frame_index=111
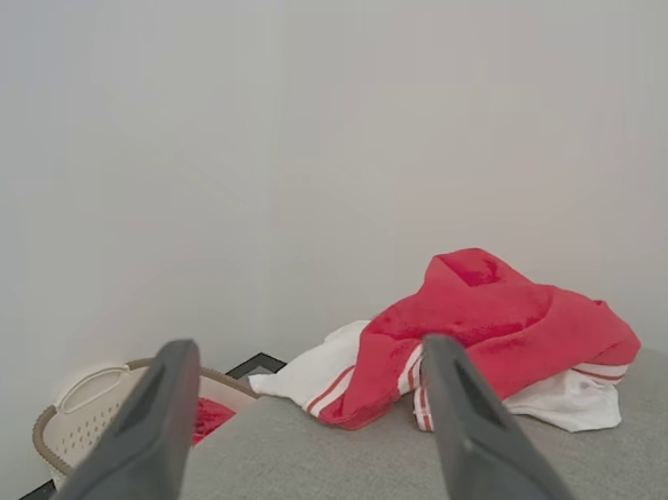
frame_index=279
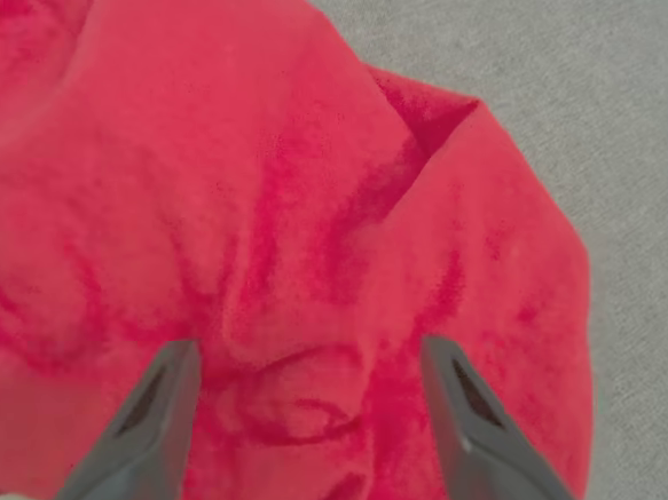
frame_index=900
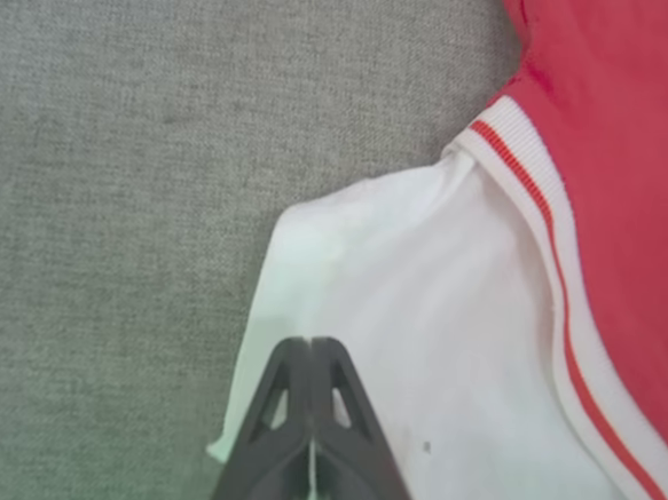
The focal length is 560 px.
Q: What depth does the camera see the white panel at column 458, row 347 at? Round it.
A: roughly 5 in
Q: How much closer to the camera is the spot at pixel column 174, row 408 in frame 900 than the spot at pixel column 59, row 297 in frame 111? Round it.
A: 22 in
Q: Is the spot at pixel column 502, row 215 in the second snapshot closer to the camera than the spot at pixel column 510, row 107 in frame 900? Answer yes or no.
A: no
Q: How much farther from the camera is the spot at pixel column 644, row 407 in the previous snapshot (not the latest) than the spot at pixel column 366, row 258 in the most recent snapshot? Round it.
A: 4 in
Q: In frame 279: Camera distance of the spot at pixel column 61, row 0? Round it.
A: roughly 6 in
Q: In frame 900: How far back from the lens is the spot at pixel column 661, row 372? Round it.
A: roughly 6 in
